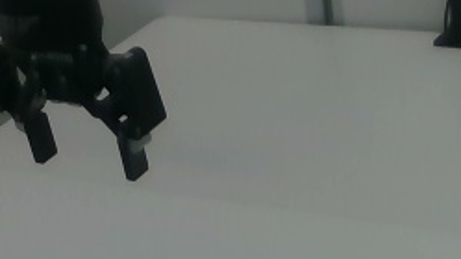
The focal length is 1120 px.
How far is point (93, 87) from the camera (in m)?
0.827
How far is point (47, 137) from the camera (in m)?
0.905
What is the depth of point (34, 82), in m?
0.838
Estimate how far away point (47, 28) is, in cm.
78.5
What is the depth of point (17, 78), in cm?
88.7
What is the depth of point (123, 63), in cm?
79.9
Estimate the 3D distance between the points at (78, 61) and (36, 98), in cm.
6.9
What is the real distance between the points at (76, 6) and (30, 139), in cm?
14.3
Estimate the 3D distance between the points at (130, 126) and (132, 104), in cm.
2.6
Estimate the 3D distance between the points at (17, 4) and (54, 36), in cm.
3.2
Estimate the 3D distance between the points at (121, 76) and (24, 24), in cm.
7.5
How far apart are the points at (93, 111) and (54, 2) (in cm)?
8.7
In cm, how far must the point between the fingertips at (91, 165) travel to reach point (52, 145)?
4.5
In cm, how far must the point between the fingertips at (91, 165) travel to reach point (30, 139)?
5.3
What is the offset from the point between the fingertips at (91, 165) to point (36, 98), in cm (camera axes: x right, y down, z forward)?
-3.8, -4.9, -2.5
